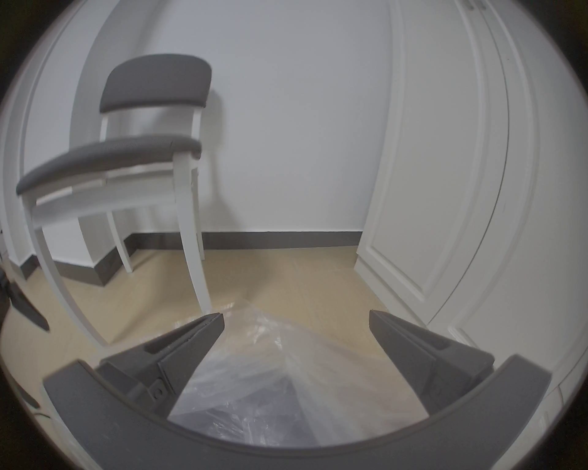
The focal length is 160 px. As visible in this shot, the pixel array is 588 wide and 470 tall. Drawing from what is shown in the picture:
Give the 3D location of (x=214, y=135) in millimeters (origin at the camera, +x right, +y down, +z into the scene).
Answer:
(-306, -387, 512)

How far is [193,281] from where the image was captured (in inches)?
10.41

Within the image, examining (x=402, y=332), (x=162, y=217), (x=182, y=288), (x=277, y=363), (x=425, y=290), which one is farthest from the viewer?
(x=162, y=217)

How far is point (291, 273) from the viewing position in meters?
0.632

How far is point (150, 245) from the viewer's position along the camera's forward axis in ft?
1.989

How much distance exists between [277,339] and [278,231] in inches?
19.20

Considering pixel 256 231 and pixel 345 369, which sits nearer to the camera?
pixel 345 369

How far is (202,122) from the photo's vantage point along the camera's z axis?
1.559ft

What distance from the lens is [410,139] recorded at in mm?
362

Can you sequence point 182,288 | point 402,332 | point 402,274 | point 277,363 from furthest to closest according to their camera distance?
point 182,288, point 402,274, point 277,363, point 402,332

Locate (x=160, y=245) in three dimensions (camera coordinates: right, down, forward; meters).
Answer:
(-0.642, 0.048, 0.622)

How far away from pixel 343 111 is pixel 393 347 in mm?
808

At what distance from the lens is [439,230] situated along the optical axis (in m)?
0.309

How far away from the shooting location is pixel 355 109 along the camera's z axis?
575 millimetres

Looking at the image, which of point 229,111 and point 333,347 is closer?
point 333,347

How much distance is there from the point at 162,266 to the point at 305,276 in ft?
1.998

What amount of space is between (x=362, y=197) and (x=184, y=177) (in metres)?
0.802

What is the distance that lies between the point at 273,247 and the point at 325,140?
1.823 feet

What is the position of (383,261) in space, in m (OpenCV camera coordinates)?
(0.316, 0.092, 0.508)

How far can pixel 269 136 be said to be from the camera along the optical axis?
564 millimetres

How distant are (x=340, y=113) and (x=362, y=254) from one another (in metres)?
0.620

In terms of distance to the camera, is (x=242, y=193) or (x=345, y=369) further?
(x=242, y=193)

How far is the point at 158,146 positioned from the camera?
0.142 metres
